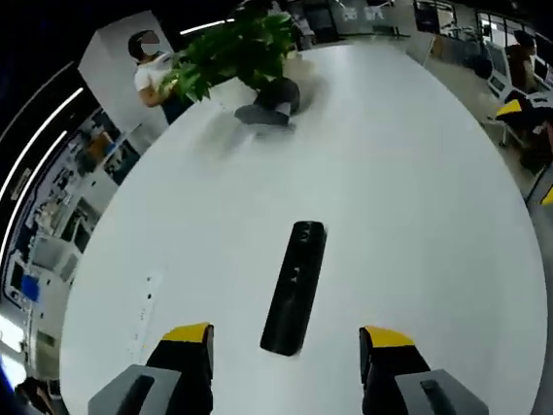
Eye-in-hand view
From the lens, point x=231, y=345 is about 18.7cm away.
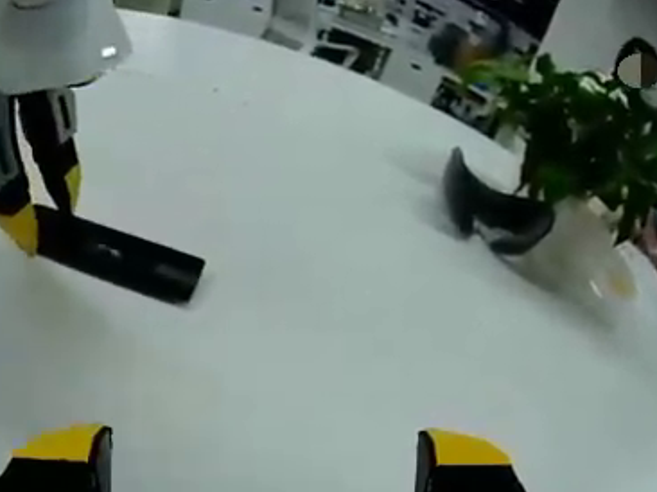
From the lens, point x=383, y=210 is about 43.8cm away.
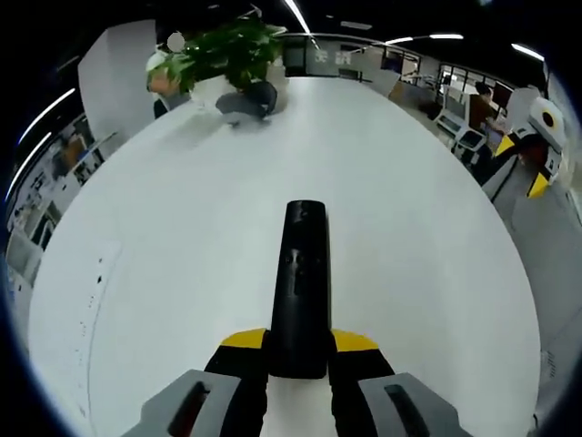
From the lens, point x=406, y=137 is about 33.7cm away.
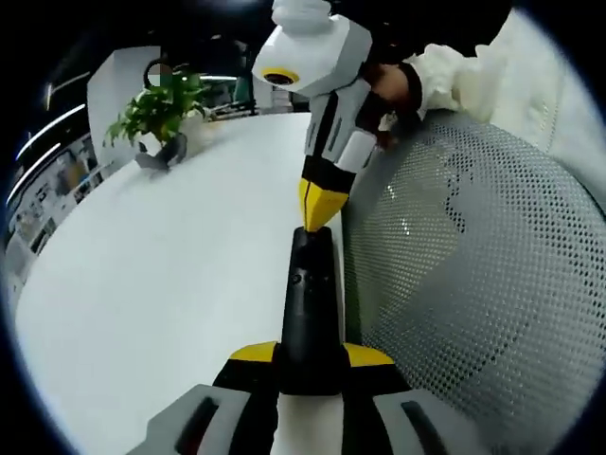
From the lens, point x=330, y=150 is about 13.4cm away.
